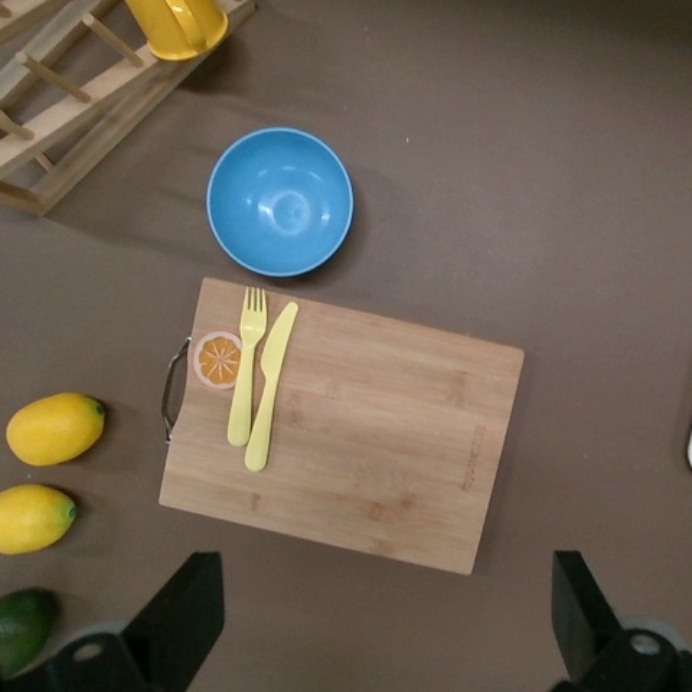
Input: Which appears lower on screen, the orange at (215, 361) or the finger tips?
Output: The finger tips
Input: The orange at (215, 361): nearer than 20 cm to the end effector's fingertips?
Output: No
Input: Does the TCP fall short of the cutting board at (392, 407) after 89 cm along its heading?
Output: No
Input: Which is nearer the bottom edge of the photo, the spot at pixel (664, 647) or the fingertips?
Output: The spot at pixel (664, 647)
